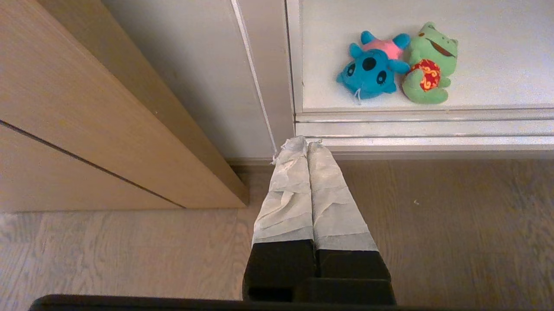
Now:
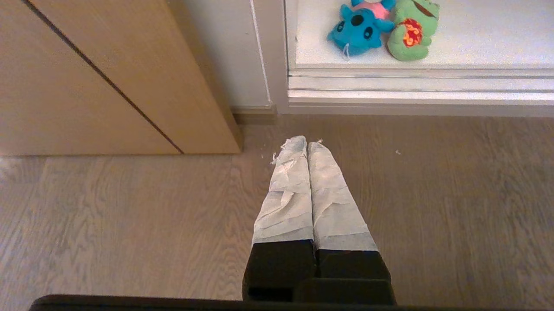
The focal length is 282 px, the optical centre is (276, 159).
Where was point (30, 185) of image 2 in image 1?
[26, 244]
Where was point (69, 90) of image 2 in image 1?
[55, 175]
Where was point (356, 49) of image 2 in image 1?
[368, 94]
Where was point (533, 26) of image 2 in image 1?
out of view
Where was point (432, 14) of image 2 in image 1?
[450, 54]
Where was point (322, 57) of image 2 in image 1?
[331, 102]
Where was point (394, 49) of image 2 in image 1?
[410, 92]
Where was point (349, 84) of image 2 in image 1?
[361, 130]
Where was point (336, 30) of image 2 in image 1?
[347, 73]
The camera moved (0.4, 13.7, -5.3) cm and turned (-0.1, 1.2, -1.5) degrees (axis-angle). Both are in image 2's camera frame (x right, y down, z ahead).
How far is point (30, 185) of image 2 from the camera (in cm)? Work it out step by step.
In image 1: (26, 244)
Lens distortion: small
Corrected for the turn = (26, 244) rotated by (0.1, -1.2, 1.5) degrees = (13, 238)
Parallax in y = 238 - 185 = 53 px
Pixels from centre = 238 - 159 = 79 px
Depth = (focal length × move down - pixels from centre × move ahead) / parallax = (282 × 13.7 - 79 × (-5.3)) / 53 = (3863.4 - (-418.7)) / 53 = 4282.1 / 53 = 80.8 cm
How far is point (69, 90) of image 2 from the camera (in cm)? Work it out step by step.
In image 1: (55, 175)
Lens distortion: small
Corrected for the turn = (55, 175) rotated by (0.1, -1.2, 1.5) degrees = (45, 169)
Parallax in y = 169 - 90 = 79 px
Pixels from centre = 169 - 159 = 10 px
Depth = (focal length × move down - pixels from centre × move ahead) / parallax = (282 × 13.7 - 10 × (-5.3)) / 79 = (3863.4 - (-53)) / 79 = 3916.4 / 79 = 49.6 cm
